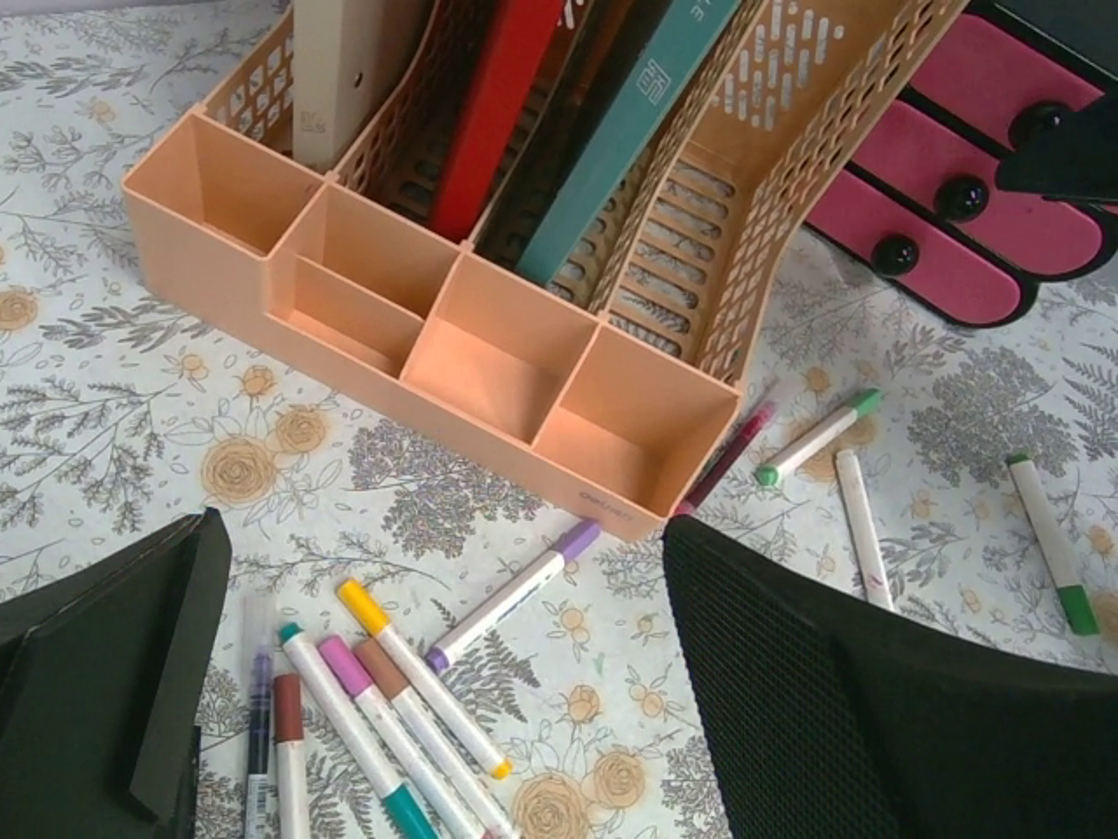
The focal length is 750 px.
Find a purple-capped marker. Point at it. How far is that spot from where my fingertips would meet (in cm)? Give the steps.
Where the fingertips would meet: at (441, 522), depth ≈ 14.9 cm
Purple-capped marker: at (512, 595), depth ≈ 39.9 cm
Forward = object depth - fingertip depth = 39.9 - 14.9 = 25.0 cm
Right of the fingertips ≈ 3.4 cm
Down from the fingertips ≈ 7.0 cm
Total distance = sqrt(forward^2 + right^2 + down^2) = sqrt(25.0^2 + 3.4^2 + 7.0^2) = 26.2 cm
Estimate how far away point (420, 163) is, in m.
0.515
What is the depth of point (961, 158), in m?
0.478
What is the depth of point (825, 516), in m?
0.472
